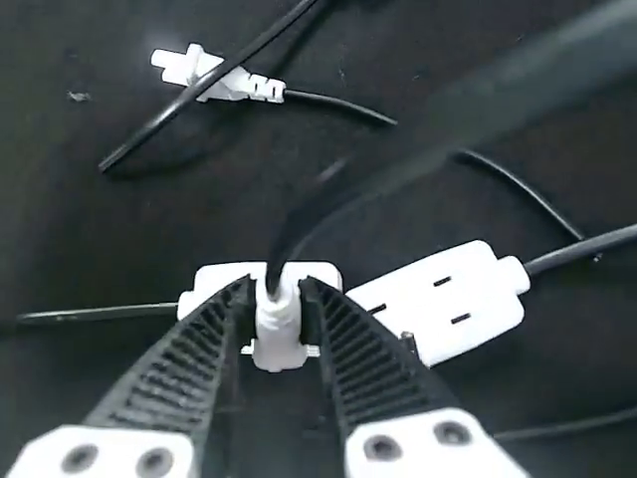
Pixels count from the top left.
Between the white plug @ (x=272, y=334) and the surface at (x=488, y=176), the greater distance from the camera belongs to the surface at (x=488, y=176).
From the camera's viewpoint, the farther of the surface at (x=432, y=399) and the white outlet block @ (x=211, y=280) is the white outlet block @ (x=211, y=280).
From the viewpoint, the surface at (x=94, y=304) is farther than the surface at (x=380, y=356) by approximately 80 mm.
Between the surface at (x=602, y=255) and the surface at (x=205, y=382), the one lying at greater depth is the surface at (x=602, y=255).
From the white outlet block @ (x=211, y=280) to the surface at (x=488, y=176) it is 103 mm.
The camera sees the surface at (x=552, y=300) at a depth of 145 mm.
